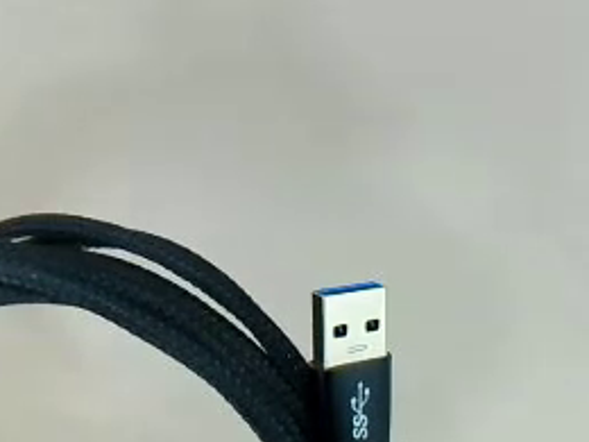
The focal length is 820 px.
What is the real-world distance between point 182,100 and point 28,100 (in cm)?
8.6

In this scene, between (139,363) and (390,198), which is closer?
(390,198)

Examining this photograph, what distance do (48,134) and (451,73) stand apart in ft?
0.65

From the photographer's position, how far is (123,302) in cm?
13.5

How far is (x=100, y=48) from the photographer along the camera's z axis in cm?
37.1

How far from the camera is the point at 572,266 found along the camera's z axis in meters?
0.32

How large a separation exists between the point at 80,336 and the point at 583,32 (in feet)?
0.94

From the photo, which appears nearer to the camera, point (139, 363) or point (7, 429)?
point (139, 363)

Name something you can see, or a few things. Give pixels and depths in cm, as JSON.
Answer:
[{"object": "blue-tipped USB plug", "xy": [352, 357], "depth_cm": 12.8}]

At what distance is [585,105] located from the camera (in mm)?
306

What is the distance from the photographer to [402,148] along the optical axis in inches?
13.24

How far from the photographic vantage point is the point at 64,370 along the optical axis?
1.406ft

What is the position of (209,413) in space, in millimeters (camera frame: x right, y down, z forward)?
(-43, 96, 404)

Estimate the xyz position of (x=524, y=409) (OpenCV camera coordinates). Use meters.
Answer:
(0.102, 0.082, 0.346)

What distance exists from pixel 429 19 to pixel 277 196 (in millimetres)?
101

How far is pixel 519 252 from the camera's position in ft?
1.08

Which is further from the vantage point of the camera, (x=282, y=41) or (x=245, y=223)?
(x=245, y=223)

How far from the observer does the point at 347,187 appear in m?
0.35
